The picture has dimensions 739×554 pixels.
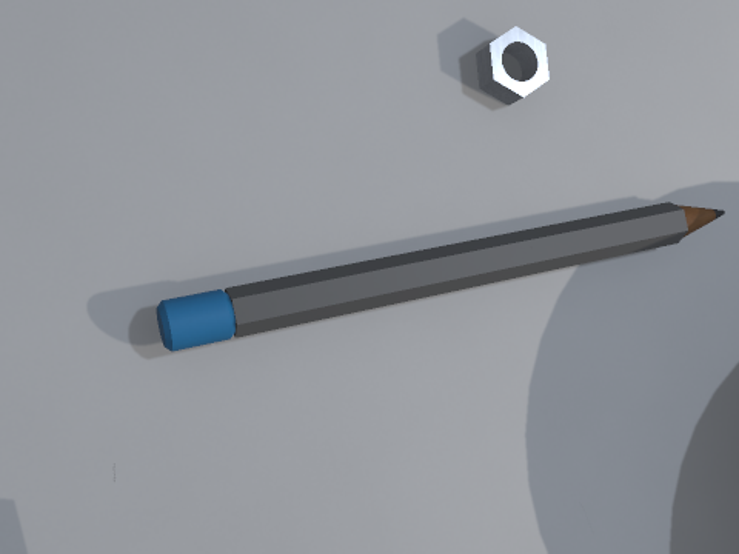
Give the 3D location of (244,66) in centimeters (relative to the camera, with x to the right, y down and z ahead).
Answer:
(-2.4, -4.0, 17.0)

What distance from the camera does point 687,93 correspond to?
20.4 centimetres

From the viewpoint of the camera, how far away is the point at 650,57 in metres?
0.201

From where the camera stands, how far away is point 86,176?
159mm

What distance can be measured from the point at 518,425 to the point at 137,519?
76mm

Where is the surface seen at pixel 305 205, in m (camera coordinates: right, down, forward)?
(-0.012, -0.014, 0.172)

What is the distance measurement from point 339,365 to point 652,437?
0.072 m

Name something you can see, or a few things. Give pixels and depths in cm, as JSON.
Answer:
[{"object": "nut", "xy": [527, 59], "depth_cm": 18.7}, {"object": "pencil", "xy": [419, 274], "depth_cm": 16.9}]

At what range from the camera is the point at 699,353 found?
7.83 inches

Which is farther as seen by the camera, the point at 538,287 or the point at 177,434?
the point at 538,287

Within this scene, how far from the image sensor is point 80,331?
15.7 centimetres

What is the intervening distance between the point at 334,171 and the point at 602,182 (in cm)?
6.1

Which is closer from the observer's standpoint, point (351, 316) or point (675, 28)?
point (351, 316)

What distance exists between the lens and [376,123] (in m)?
0.178

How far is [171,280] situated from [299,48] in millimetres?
52

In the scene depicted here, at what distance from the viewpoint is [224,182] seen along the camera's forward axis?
16.7cm

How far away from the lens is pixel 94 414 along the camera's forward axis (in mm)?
156
